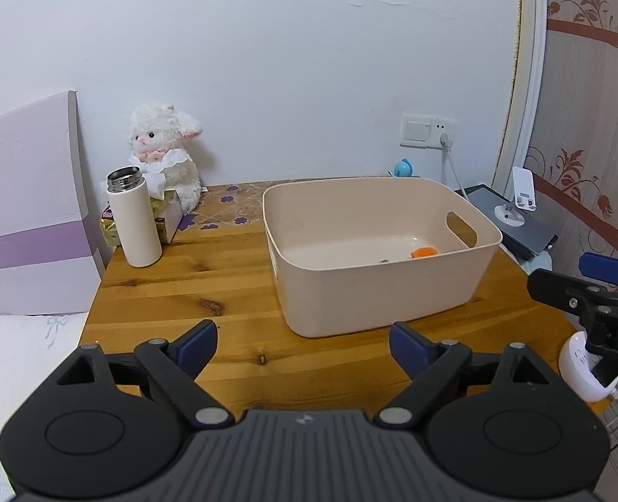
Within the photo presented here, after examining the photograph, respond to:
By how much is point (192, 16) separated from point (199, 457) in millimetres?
704

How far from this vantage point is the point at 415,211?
51.2 centimetres

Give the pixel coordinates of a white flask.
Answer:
[133, 217]

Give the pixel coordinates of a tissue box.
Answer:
(166,215)

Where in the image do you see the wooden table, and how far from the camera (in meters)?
(203, 295), 0.415 meters

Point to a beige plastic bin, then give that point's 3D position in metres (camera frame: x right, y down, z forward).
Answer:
[371,295], at (0.064, 0.046, 0.315)

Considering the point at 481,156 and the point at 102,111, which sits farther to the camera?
the point at 481,156

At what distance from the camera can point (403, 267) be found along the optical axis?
300 millimetres

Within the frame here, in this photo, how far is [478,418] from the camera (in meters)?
0.054

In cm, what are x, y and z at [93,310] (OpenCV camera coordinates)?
(-31.2, 8.7, 37.1)

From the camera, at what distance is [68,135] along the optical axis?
0.486 metres

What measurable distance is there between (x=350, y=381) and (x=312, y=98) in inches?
23.14

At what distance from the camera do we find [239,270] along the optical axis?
466 millimetres

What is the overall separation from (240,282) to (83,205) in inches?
17.74

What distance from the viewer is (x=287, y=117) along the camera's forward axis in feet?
2.169

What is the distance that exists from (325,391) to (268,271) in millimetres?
210

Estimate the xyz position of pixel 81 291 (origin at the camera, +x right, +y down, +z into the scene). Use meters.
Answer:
(-0.568, 0.102, 0.629)

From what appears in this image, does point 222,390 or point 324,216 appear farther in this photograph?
point 324,216

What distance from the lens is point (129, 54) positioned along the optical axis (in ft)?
1.572

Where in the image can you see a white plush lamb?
(166, 156)

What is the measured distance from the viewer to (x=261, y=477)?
0.043 metres

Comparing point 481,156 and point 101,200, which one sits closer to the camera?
point 101,200
